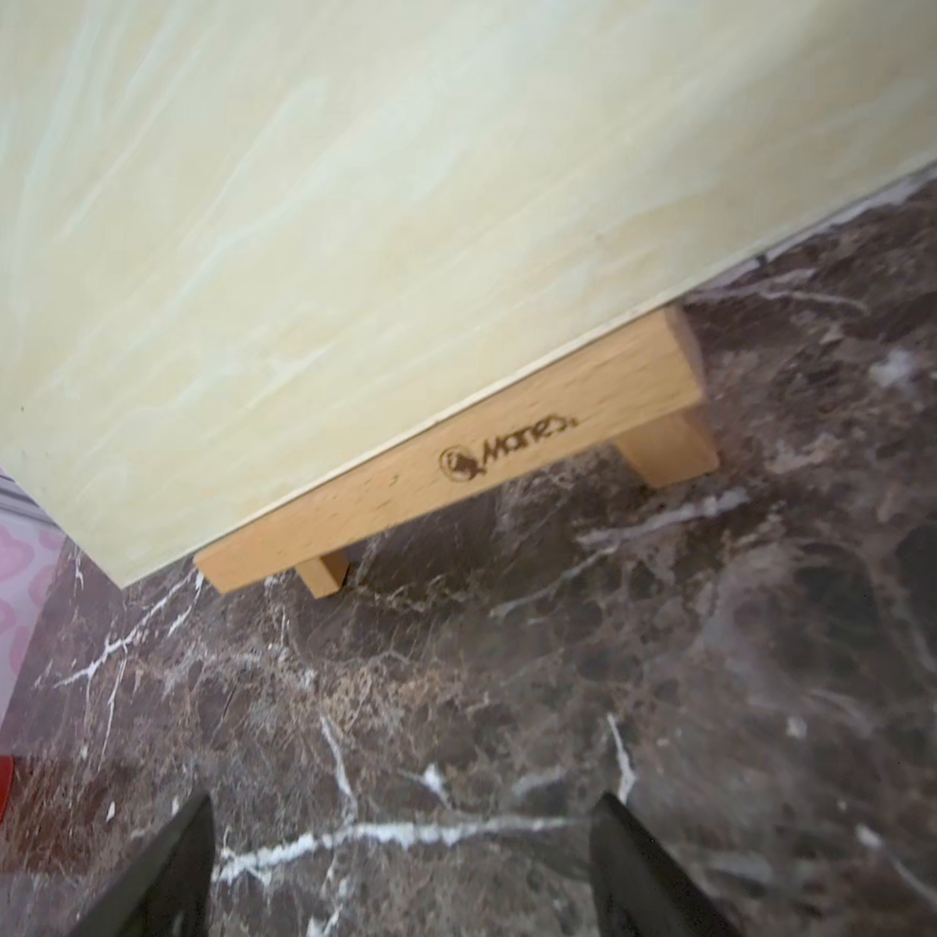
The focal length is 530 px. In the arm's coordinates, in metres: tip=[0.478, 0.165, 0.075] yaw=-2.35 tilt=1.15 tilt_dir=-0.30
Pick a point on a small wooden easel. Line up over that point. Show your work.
Small wooden easel: pixel (622, 395)
Spot straight below the gripper: (608, 772)
Gap right in the image ≈ 0.041 m
Gap up in the image ≈ 0.067 m
Image right, in the arm's axes = (cos(yaw), sin(yaw)) = (cos(-2.35), sin(-2.35)) = (-0.703, -0.711)
Image up, in the arm's axes = (-sin(yaw), cos(yaw)) = (0.711, -0.703)
Move = gap right × image right + gap up × image up = 0.041 × (-0.703, -0.711) + 0.067 × (0.711, -0.703) = (0.019, -0.076) m
New position = tip + move = (0.478, 0.165) + (0.019, -0.076) = (0.497, 0.089) m
Distance to move = √(0.019² + (-0.076)²) = 0.078 m
Lined up already (within 0.02 m)? 0.078 ≥ 0.02, so no
